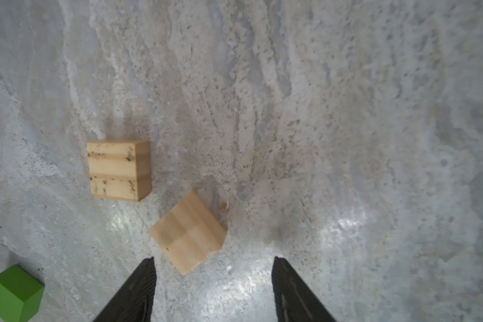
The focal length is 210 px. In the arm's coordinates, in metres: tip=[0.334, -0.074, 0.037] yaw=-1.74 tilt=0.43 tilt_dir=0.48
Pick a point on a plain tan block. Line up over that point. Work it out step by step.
Plain tan block: pixel (188, 231)
Spot straight below the gripper: (215, 258)
Gap right in the picture: about -0.014 m
Gap up in the picture: about 0.011 m
Picture right, in the arm's axes = (cos(yaw), sin(yaw)) = (cos(-1.74), sin(-1.74)) = (-0.168, -0.986)
Picture up, in the arm's axes = (-sin(yaw), cos(yaw)) = (0.986, -0.168)
Move = gap right * picture right + gap up * picture up = -0.014 * (-0.168, -0.986) + 0.011 * (0.986, -0.168) = (0.013, 0.012) m
Target = tip + move = (0.334, -0.074) + (0.013, 0.012) = (0.347, -0.062) m
Distance to move = sqrt(0.013^2 + 0.012^2) = 0.018 m
Lined up to begin with (within 0.02 m)? 0.018 < 0.02, so yes
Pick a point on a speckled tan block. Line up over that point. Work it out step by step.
Speckled tan block: pixel (118, 169)
Spot straight below the gripper: (215, 258)
Gap right in the picture: about -0.051 m
Gap up in the picture: about 0.040 m
Picture right, in the arm's axes = (cos(yaw), sin(yaw)) = (cos(-1.74), sin(-1.74)) = (-0.168, -0.986)
Picture up, in the arm's axes = (-sin(yaw), cos(yaw)) = (0.986, -0.168)
Move = gap right * picture right + gap up * picture up = -0.051 * (-0.168, -0.986) + 0.040 * (0.986, -0.168) = (0.048, 0.044) m
Target = tip + move = (0.334, -0.074) + (0.048, 0.044) = (0.382, -0.030) m
Distance to move = sqrt(0.048^2 + 0.044^2) = 0.065 m
Lined up to begin with (within 0.02 m)? 0.065 >= 0.02, so no
